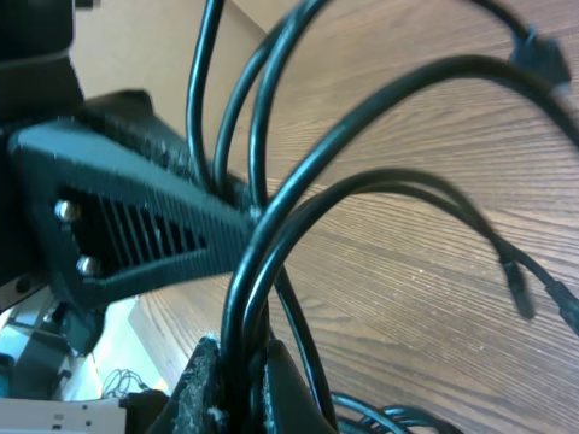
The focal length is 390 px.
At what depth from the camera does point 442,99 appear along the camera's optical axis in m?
0.521

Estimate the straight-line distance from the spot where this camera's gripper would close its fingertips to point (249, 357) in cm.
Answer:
1.0

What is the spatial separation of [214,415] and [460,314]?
0.373 metres

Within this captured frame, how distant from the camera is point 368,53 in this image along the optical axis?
689 millimetres

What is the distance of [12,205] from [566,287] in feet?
1.266

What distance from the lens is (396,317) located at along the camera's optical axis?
43.1cm

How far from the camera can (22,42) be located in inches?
4.37

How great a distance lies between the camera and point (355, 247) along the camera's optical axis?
516 mm

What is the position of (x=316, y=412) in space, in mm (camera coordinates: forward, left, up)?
(61, -4, -30)

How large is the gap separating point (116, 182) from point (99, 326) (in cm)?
377.4

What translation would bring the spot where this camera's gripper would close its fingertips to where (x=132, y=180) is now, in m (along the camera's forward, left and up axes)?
(0.010, 0.035, 0.044)

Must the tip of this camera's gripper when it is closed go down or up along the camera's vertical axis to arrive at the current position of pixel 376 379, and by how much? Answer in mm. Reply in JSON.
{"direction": "down", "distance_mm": 134}

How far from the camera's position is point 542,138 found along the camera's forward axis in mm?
405

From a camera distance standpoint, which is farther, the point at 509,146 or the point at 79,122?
the point at 509,146

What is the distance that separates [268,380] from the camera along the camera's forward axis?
7.3 centimetres

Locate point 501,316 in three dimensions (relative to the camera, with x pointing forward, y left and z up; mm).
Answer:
(360, -185, -88)

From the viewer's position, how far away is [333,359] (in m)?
0.463

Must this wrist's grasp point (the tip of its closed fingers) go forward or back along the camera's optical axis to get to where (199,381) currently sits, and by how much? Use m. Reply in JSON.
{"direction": "back", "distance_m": 0.025}

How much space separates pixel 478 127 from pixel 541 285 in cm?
19.7

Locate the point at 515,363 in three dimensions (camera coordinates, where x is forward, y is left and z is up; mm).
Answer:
(336, -185, -120)

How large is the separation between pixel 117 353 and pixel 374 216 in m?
2.975

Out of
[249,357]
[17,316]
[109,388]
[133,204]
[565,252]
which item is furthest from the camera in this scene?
[17,316]

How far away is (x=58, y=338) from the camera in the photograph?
342.7 centimetres

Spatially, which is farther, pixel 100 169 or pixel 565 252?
pixel 565 252

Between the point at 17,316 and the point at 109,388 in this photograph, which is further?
the point at 17,316

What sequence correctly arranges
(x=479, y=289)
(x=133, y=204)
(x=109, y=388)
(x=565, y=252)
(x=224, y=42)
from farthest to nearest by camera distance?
(x=109, y=388)
(x=224, y=42)
(x=479, y=289)
(x=565, y=252)
(x=133, y=204)

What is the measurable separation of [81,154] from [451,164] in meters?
0.438
